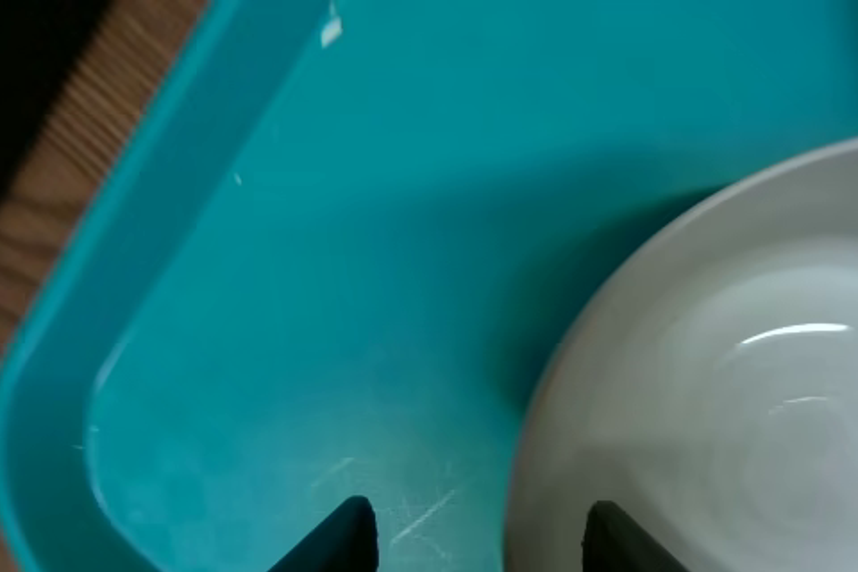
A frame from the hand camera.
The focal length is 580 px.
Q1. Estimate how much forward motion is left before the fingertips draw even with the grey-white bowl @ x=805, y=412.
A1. 0.030 meters more.

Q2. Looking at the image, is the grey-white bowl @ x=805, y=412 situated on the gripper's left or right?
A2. That's right.

